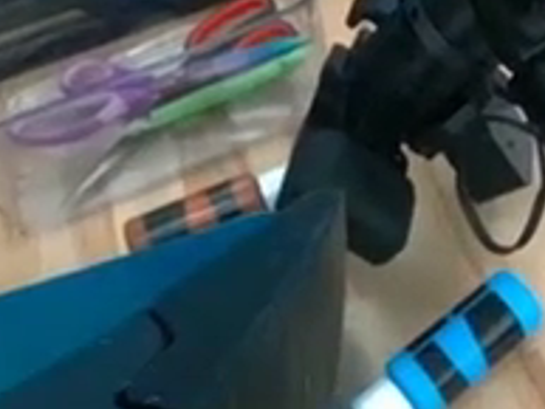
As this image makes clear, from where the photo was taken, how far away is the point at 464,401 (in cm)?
44.8

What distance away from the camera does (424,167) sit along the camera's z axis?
1.771 feet

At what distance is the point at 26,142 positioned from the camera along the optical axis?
539mm

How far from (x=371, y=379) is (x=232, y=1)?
1.074 ft

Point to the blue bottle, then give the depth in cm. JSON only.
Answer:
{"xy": [450, 362], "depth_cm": 43.1}

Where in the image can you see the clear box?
(114, 63)

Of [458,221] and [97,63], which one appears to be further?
[97,63]

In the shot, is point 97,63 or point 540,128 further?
point 97,63

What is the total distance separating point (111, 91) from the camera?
0.540 meters

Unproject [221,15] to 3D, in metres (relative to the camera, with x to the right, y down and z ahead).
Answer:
(-0.035, -0.136, 0.667)

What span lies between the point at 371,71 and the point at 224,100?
145 millimetres

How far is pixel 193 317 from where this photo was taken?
0.077 metres

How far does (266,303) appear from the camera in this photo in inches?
3.05

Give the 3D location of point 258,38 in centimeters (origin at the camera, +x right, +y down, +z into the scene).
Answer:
(-0.7, -9.8, 54.5)

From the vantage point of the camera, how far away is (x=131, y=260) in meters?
0.477

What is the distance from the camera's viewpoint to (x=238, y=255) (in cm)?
8.9

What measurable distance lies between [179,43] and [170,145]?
4.68 inches
